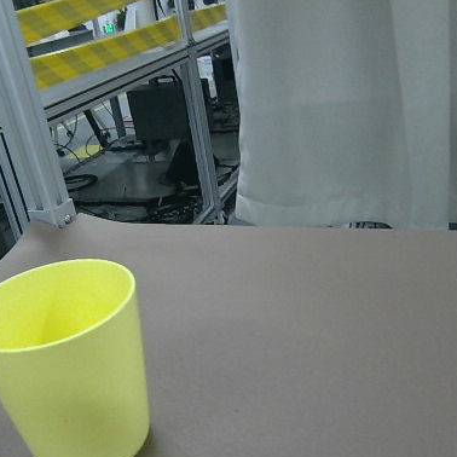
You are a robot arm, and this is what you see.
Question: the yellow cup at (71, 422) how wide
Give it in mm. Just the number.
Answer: 70

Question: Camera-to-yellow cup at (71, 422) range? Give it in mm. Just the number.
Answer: 255

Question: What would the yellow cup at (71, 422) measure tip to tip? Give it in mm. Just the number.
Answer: 110

